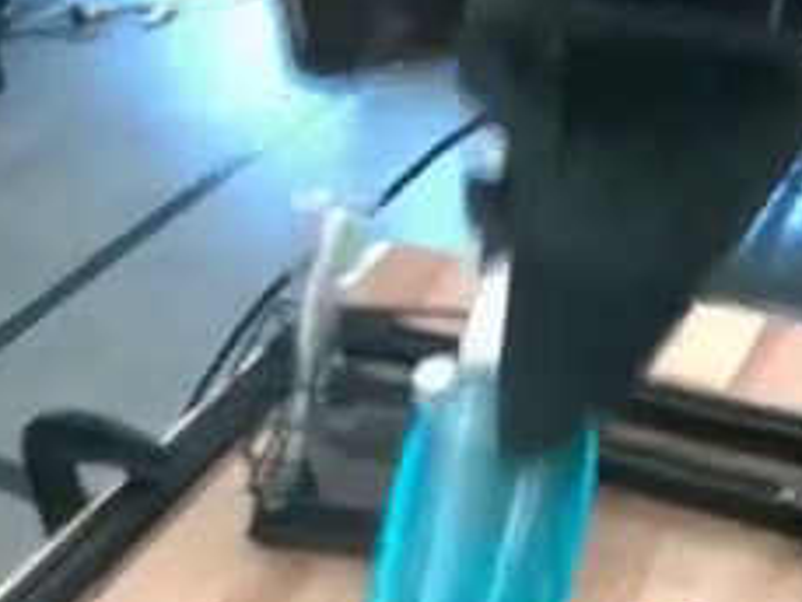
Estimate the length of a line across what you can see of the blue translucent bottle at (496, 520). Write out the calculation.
Actual size ≈ 3.5 cm
Opposite edges: (389, 497), (581, 538)
Size in pixels = √((581 − 389)² + (538 − 497)²) = 196 px
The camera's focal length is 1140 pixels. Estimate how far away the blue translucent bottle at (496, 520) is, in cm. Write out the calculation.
Depth = focal length × actual size / size in pixels = 1140 × 3.5 / 196 = 20.4 cm
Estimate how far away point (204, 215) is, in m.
2.785
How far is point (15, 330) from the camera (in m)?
2.460
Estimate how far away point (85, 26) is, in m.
4.097
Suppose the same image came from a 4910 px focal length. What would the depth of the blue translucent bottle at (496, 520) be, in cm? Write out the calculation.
Depth = focal length × actual size / size in pixels = 4910 × 3.5 / 196 = 87.7 cm
